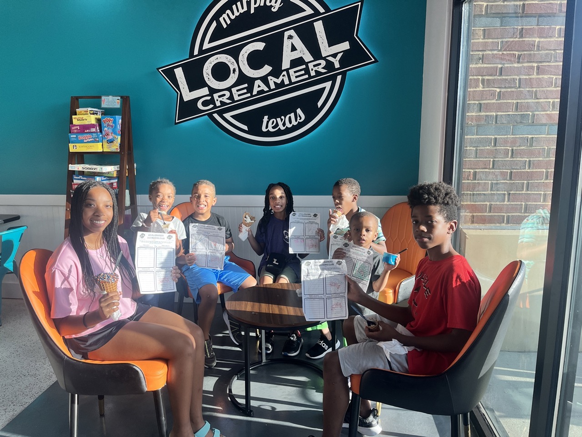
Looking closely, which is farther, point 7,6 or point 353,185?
point 7,6

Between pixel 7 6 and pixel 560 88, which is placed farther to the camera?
pixel 7 6

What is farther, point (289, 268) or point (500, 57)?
point (289, 268)

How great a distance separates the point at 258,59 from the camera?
3590 mm

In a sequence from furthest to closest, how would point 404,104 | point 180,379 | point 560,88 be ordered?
point 404,104 > point 180,379 > point 560,88

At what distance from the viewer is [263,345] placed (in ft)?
8.94

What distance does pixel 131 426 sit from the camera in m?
2.19

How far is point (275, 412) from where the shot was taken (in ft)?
7.54

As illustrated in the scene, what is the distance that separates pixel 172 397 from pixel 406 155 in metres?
2.65

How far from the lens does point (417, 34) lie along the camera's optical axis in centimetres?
343

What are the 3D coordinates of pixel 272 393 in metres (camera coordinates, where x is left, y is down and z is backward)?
(0.11, 1.00, -2.46)

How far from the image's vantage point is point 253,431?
2.15 m

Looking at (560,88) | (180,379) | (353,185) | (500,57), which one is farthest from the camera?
(353,185)

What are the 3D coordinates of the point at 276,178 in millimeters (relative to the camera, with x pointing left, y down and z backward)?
(130, -349, -3768)

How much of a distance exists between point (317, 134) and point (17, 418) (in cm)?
280

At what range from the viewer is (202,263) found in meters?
2.79

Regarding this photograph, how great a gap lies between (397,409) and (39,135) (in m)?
3.71

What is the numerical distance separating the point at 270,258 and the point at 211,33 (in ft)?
6.40

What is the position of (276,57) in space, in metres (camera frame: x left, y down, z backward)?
(0.12, -1.34, -3.57)

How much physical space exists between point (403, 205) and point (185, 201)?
1.86 meters

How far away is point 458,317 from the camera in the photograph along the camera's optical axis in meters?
1.54

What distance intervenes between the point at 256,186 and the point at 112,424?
216 cm

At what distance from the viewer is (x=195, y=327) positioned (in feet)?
6.95
